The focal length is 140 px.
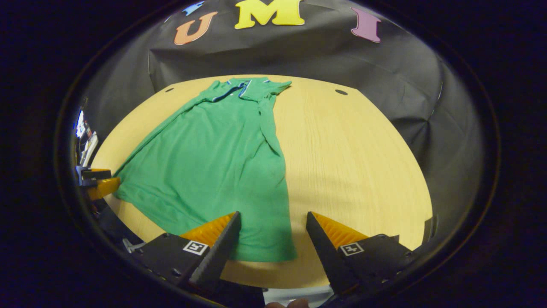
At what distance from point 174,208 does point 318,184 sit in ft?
0.684

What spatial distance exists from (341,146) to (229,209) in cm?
22.4

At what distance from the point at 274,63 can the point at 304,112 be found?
45.7 centimetres

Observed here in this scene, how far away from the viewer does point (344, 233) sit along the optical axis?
0.090 meters

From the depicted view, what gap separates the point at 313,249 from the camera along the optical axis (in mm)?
123

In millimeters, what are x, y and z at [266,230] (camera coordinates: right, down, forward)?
(-10, 97, 139)

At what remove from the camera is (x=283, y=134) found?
251 millimetres

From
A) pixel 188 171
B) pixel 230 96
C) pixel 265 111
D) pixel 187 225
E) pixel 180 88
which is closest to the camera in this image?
pixel 187 225

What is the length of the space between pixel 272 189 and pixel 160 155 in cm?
22.1

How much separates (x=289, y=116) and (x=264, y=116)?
56mm

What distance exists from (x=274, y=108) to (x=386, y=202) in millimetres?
327

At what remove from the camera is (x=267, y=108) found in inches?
11.79

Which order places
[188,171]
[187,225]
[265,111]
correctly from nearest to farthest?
1. [187,225]
2. [188,171]
3. [265,111]

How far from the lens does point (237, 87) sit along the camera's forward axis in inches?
14.75

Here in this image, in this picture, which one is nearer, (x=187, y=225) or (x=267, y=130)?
(x=187, y=225)

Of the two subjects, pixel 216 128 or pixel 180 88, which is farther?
pixel 180 88

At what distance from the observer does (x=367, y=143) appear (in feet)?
0.817

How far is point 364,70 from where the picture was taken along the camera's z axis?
1.347ft

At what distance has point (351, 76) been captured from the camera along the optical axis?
0.476 m

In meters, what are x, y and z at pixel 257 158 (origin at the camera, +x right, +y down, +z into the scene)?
(-0.025, 0.002, 0.208)

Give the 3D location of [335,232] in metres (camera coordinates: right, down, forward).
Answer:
(0.054, 0.075, 0.096)

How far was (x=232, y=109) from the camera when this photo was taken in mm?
301

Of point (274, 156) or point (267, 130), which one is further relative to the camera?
point (267, 130)
